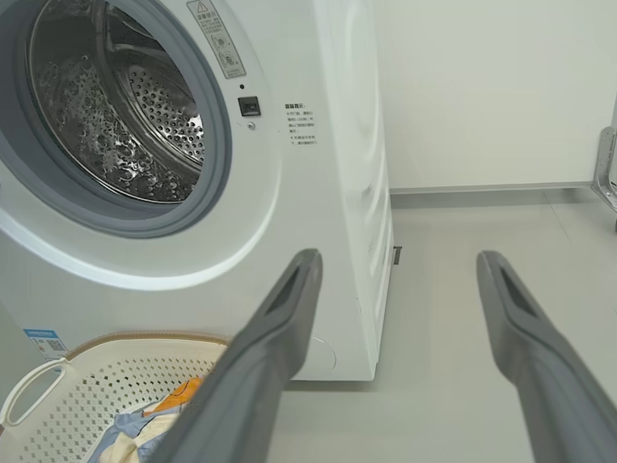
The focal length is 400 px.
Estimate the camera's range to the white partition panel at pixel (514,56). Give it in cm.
approx. 87 cm

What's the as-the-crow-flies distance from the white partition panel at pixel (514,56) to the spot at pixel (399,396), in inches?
approx. 31 in

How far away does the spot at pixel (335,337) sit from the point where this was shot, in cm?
approx. 57 cm

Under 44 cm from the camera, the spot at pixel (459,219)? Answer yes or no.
no

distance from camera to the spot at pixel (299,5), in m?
approx. 0.38 m

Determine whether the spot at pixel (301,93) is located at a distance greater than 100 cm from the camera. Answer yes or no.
no

